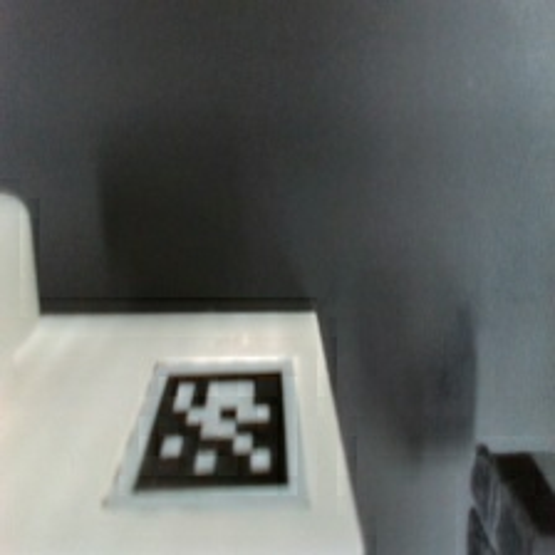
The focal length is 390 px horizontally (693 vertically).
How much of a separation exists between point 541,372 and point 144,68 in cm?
9.3

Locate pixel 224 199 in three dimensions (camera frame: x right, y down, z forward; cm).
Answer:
(-1.2, -0.8, 8.0)

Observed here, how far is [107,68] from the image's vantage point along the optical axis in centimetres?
7.5

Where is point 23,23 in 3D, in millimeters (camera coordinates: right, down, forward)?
(-48, -26, 73)

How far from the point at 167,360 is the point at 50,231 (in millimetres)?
31

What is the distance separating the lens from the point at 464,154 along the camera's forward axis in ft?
0.27

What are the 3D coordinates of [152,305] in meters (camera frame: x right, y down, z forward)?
(-0.027, 0.004, 0.083)

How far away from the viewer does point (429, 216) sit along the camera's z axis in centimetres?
8.2

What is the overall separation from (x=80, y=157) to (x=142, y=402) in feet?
0.11

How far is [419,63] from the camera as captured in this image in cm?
7.8

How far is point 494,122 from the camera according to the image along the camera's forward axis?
0.08 meters

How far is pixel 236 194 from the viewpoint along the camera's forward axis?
0.262 feet

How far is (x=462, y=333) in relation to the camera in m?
0.09

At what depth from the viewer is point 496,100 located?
0.260ft

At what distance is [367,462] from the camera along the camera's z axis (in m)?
0.09

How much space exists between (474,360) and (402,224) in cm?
2.5
